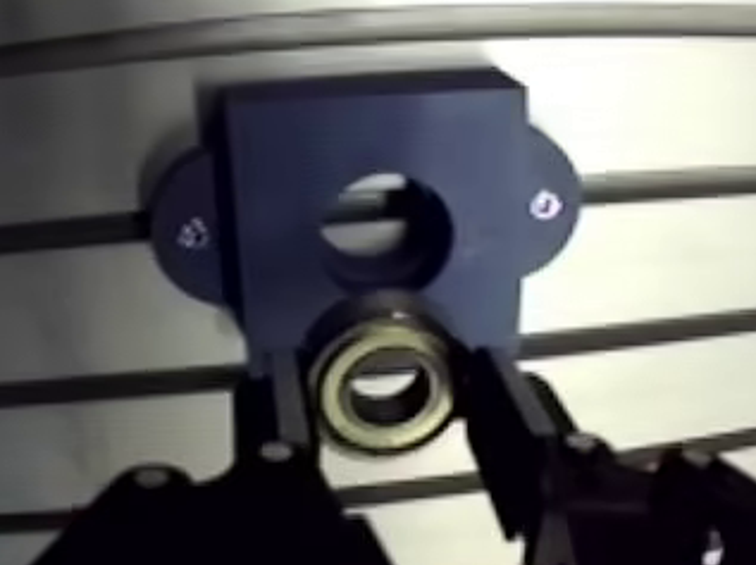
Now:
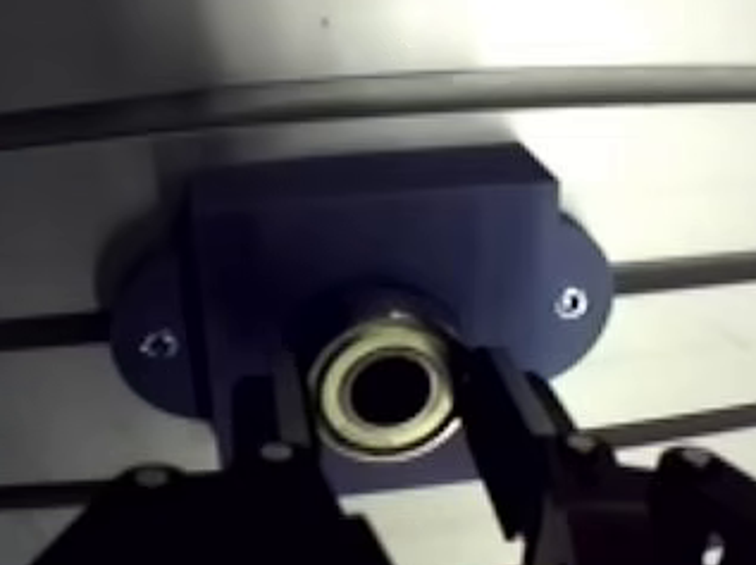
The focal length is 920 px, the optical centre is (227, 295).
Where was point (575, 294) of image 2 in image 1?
[548, 197]
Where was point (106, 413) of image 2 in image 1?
[144, 307]
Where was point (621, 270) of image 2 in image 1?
[587, 182]
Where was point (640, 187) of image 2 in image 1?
[601, 108]
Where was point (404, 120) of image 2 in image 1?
[399, 47]
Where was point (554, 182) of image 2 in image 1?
[523, 97]
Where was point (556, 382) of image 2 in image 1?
[537, 284]
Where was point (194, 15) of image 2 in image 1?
out of view
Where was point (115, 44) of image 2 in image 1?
out of view
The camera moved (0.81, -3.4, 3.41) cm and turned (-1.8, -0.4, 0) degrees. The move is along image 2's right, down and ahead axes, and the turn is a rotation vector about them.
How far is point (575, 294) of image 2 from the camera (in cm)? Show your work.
In image 1: (548, 197)
Lens distortion: too large to triangulate
Depth by eye ≈ 20.6 cm
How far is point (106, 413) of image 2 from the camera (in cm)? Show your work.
In image 1: (144, 307)
Lens distortion: small
With the camera's turn undone = (144, 307) rotated by (1.8, 0.4, 0) degrees = (150, 278)
Shift in y = 278 - 413 = -135 px
Pixels from centre = 278 - 295 = -17 px
Depth = (focal length * move down - pixels from centre * move ahead) / shift = (920 * (-3.4) - (-17) * 3.41) / (-135) = (-3128 - (-57.97)) / (-135) = -3070.03 / (-135) = 22.7 cm
